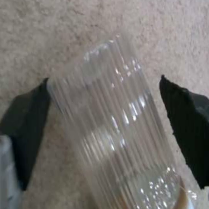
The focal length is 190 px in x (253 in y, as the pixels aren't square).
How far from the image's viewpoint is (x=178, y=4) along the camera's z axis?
0.267m

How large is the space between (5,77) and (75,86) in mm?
42

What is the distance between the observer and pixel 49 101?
121mm

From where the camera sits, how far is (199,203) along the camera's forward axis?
0.228 metres

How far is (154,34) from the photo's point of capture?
0.217m

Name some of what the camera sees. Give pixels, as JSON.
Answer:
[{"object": "ribbed clear bottle", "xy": [117, 123]}]

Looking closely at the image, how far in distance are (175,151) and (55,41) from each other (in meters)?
0.154

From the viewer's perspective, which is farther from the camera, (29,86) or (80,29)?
(80,29)

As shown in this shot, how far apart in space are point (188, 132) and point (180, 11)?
203 mm

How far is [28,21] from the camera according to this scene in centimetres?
11.8

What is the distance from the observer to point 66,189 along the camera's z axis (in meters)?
0.123

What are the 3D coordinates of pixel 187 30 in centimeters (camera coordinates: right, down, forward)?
(11.9, -8.0, 27.4)

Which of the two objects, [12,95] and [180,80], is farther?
[180,80]

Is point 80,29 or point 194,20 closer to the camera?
point 80,29

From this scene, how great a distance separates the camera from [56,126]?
0.400ft

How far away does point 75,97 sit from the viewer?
4.81 inches

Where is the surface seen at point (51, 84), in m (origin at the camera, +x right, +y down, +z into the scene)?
(-0.034, -0.010, 0.119)
